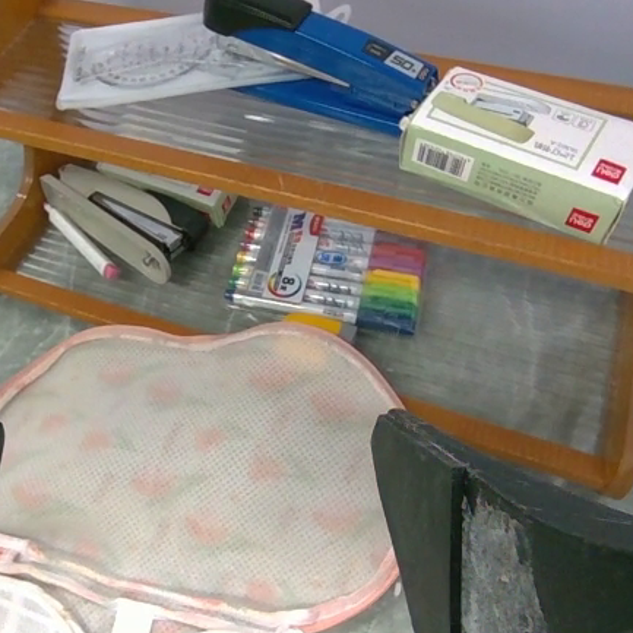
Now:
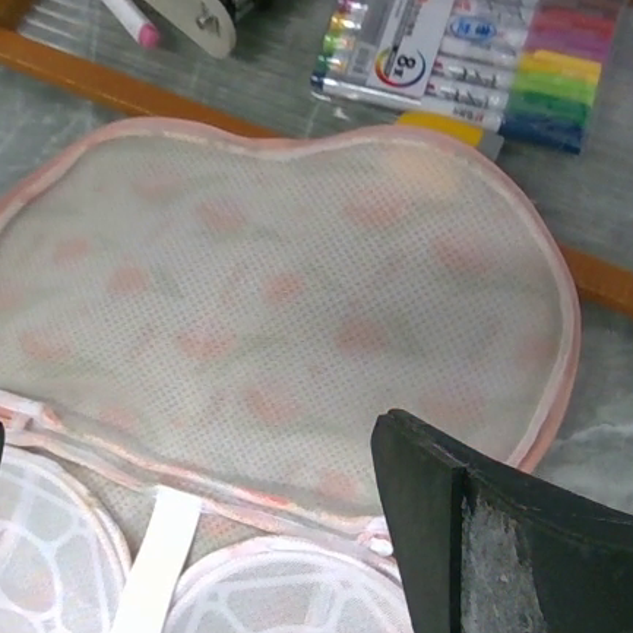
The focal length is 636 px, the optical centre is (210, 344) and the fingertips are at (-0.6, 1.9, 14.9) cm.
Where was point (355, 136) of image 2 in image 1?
[254, 331]
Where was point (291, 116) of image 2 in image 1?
[214, 320]
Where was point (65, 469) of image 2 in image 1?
[45, 591]
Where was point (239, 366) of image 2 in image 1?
[179, 499]
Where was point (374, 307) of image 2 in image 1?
[274, 447]
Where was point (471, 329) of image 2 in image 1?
[344, 458]
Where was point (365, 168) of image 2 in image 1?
[262, 352]
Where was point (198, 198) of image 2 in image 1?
[146, 379]
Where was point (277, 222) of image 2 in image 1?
[203, 393]
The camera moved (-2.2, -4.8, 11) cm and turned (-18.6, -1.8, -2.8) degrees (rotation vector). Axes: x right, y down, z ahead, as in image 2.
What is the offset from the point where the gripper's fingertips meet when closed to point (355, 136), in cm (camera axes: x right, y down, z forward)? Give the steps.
Match in image 1: (254, 331)
Lens distortion: small
Corrected for the turn = (254, 331) rotated by (18.6, 1.8, 2.8) degrees = (284, 118)
Disparity in x = 284 - 355 = -71 px
Pixels from centre = 284 - 210 = 74 px
Depth = (focal length * move right - pixels from centre * move ahead) / disparity = (636 * (-2.2) - 74 * 11) / (-71) = (-1399.2 - 814) / (-71) = -2213.2 / (-71) = 31.2 cm
Right of the camera = (x - centre x) * depth / focal length = (355 - 210) * 31.2 / 636 = 7.1 cm
Down from the camera = (y - centre y) * depth / focal length = (136 - 344) * 31.2 / 636 = -10.2 cm
From the fingertips = (right, down, depth) - fingertips = (7.1, -10.2, 31.2) - (-0.6, 1.9, 14.9) = (7.7, -12.1, 16.3) cm
If I closed now, would that point be between the fingertips? no
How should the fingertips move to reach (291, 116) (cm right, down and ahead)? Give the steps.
Match in image 1: (214, 320)
Lens distortion: small
Corrected for the turn = (214, 320) rotated by (18.6, 1.8, 2.8) degrees = (242, 104)
Disparity in x = 242 - 291 = -49 px
Pixels from centre = 242 - 210 = 32 px
Depth = (focal length * move right - pixels from centre * move ahead) / disparity = (636 * (-2.2) - 32 * 11) / (-49) = (-1399.2 - 352) / (-49) = -1751.2 / (-49) = 35.7 cm
Right of the camera = (x - centre x) * depth / focal length = (291 - 210) * 35.7 / 636 = 4.5 cm
Down from the camera = (y - centre y) * depth / focal length = (116 - 344) * 35.7 / 636 = -12.8 cm
From the fingertips = (right, down, depth) - fingertips = (4.5, -12.8, 35.7) - (-0.6, 1.9, 14.9) = (5.1, -14.7, 20.8) cm
If I closed now, would that point be between the fingertips? no
